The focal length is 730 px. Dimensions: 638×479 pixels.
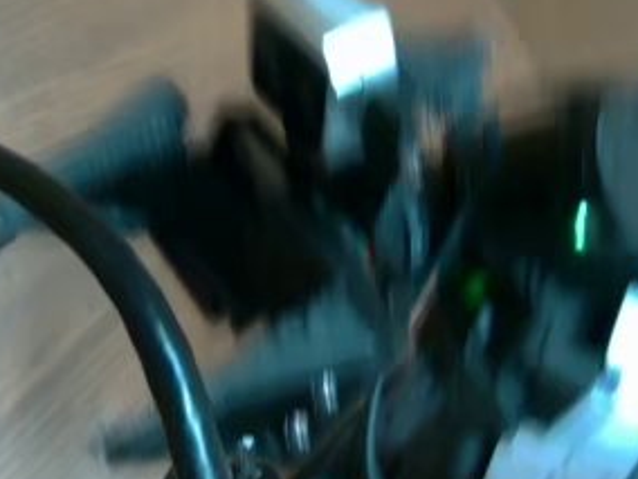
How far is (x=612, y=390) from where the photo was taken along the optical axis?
319 millimetres

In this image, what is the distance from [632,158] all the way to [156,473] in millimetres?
398

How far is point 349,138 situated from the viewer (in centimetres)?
21.8

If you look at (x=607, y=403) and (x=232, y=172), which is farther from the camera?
(x=607, y=403)

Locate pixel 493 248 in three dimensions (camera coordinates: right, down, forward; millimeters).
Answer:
(64, 3, 284)

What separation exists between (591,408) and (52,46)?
43.5 cm

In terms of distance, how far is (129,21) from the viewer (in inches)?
22.77

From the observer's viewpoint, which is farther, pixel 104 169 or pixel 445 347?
pixel 445 347

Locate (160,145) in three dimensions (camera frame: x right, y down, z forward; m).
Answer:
(-0.056, -0.033, 0.253)

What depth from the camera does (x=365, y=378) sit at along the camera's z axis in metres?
0.217

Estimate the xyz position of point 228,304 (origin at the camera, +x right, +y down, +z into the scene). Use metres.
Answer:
(-0.034, 0.024, 0.265)

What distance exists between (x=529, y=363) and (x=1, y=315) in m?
0.337

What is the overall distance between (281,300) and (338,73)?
0.085m

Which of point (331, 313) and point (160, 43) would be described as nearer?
point (331, 313)

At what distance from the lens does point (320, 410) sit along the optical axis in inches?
8.83

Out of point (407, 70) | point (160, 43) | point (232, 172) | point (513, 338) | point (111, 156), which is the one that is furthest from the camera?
point (160, 43)

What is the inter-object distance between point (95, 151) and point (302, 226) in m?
0.072

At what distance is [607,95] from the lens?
0.252 meters

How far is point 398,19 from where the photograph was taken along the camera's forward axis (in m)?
0.797

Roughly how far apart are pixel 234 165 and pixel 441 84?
83 mm

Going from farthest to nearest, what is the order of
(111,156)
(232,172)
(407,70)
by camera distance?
(232,172) → (111,156) → (407,70)

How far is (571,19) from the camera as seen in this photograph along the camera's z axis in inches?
35.09

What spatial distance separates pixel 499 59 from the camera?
2.963ft
